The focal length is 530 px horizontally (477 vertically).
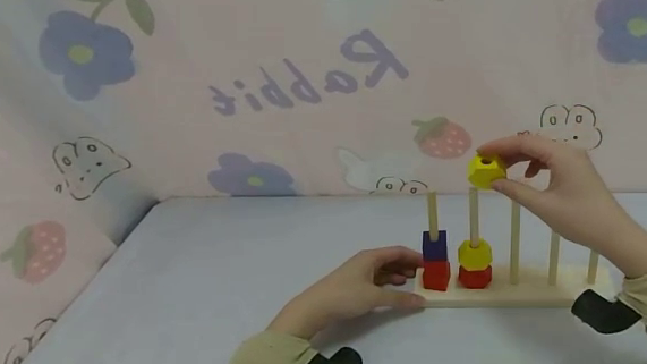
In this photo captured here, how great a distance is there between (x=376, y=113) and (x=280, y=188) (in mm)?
225

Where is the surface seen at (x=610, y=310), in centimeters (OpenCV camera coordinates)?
(22.4, 11.6, 39.5)

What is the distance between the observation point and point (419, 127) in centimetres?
64.3

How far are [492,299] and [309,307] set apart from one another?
19.0 centimetres

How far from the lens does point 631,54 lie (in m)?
0.518

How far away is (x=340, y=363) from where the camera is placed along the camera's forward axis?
523 mm

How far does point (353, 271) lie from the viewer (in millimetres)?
560

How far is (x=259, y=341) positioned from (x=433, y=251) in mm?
182

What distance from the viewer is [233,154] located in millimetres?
758

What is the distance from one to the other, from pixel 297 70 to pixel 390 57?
107mm

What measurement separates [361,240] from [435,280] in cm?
18.2

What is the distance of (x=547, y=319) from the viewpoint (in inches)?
20.70

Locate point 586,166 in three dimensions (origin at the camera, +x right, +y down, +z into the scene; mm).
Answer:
(206, -10, 389)

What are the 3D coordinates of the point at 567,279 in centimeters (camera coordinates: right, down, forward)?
(25.9, 12.0, 54.6)

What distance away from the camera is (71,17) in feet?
2.028

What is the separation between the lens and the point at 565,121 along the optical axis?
1.972ft

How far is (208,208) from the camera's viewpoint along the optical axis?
820mm

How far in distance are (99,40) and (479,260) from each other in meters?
0.493
